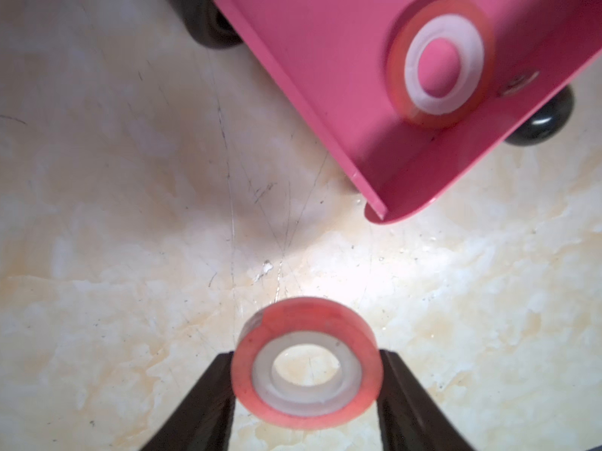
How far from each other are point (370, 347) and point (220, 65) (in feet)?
0.458

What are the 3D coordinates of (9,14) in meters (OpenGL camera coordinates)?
(-0.139, 0.094, -0.120)

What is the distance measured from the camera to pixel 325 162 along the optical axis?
0.145 metres

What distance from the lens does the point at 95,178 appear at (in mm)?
141

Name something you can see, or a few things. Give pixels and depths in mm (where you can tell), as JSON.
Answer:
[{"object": "open bottom drawer", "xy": [330, 77], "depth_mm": 122}, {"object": "red-orange tape ring", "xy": [308, 316]}]

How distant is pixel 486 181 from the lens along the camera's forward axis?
153 millimetres

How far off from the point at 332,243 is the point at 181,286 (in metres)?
0.097

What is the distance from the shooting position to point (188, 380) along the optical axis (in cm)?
17.7

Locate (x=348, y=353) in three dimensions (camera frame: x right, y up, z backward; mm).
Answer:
(16, -40, -85)

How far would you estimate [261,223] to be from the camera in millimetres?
152

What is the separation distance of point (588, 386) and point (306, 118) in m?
0.291

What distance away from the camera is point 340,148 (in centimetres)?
10.4

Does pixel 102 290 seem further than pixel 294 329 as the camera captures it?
Yes

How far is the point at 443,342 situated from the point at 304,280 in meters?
0.110

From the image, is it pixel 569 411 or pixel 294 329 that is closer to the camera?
pixel 294 329

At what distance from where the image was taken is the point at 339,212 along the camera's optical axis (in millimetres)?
153

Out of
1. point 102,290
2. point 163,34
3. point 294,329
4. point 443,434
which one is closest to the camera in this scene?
point 443,434

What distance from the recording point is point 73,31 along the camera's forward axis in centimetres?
12.3
